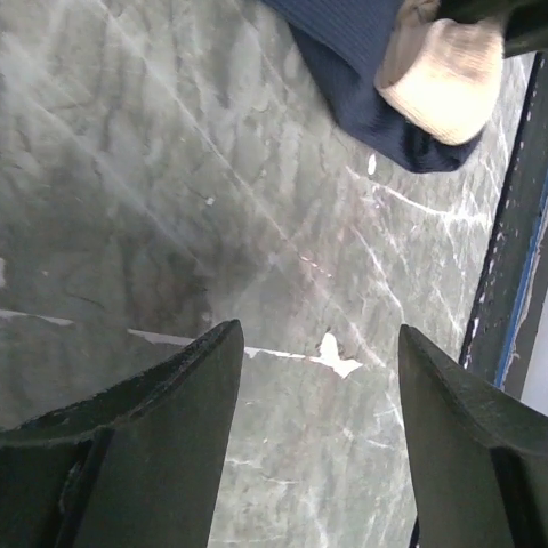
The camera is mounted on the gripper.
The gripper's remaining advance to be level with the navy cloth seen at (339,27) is 7.5 centimeters.
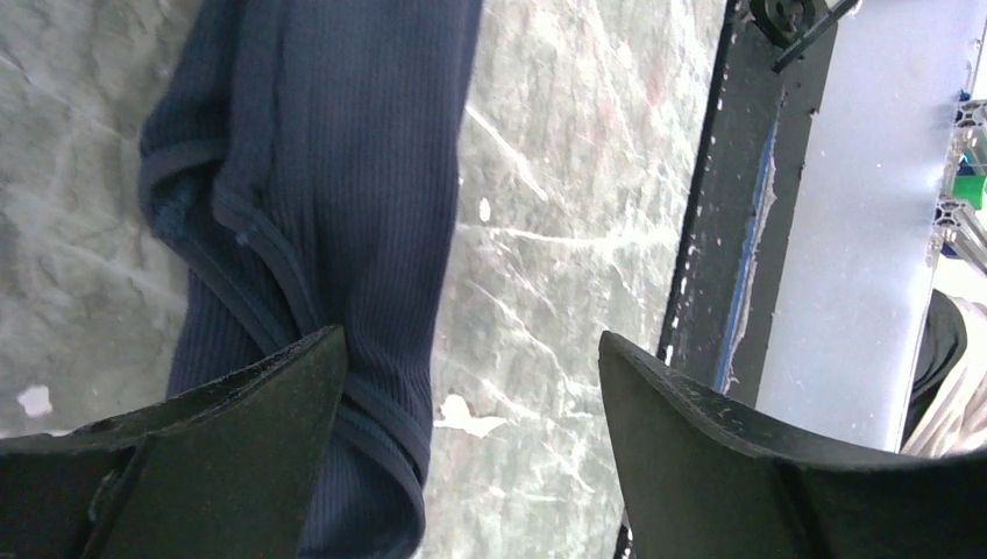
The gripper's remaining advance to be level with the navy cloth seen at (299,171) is 2.8 centimeters.
